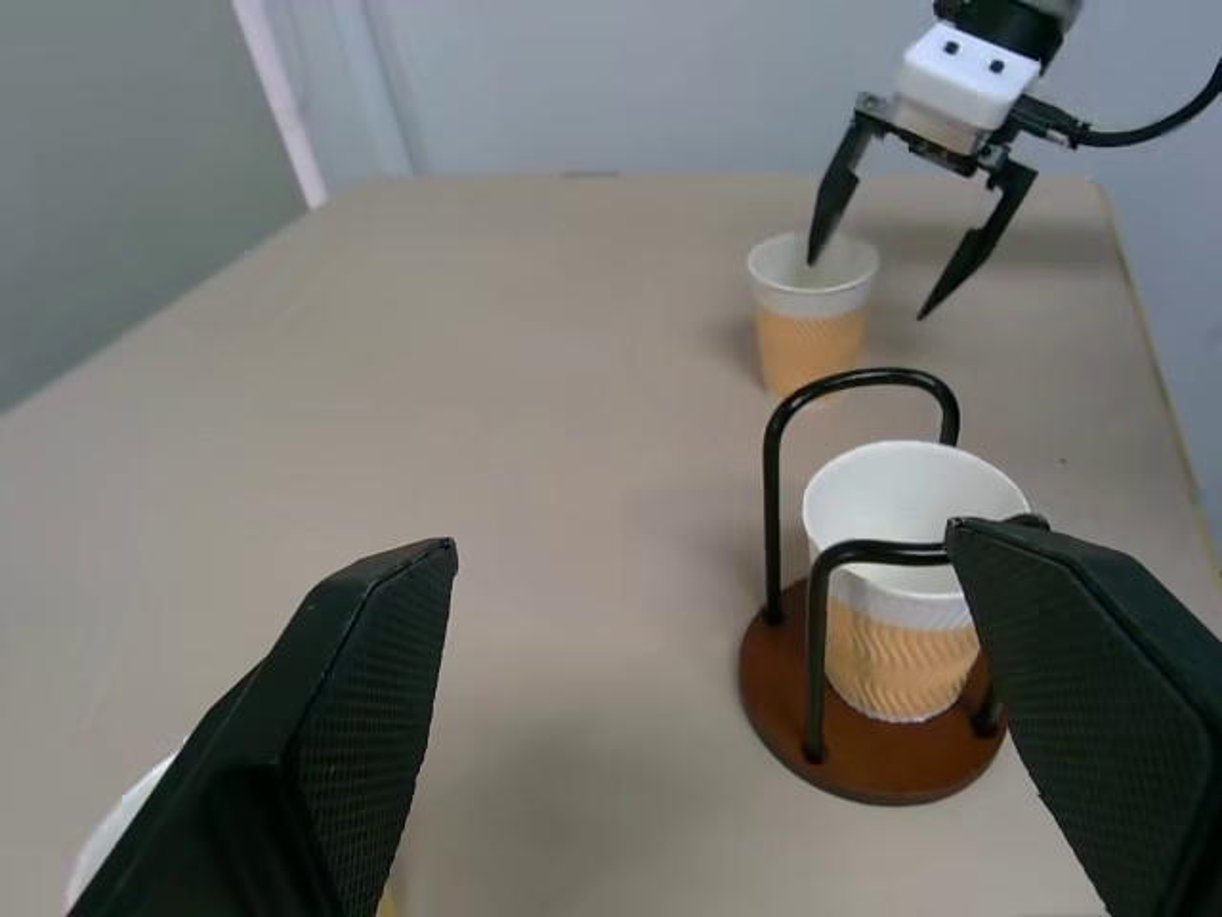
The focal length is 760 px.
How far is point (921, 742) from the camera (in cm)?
26.8
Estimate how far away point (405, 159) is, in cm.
95.9
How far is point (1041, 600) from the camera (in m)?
0.08
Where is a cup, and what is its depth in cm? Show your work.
Position in the image: (808, 306)
Edge pixels: (757, 318), (865, 304)
Span in the image = sqrt((865 - 757)**2 + (318 - 304)**2) = 109 px
Actual span ~ 5.7 cm
Depth = focal length * actual span / span in the image = 760 * 5.7 / 109 = 39.7 cm
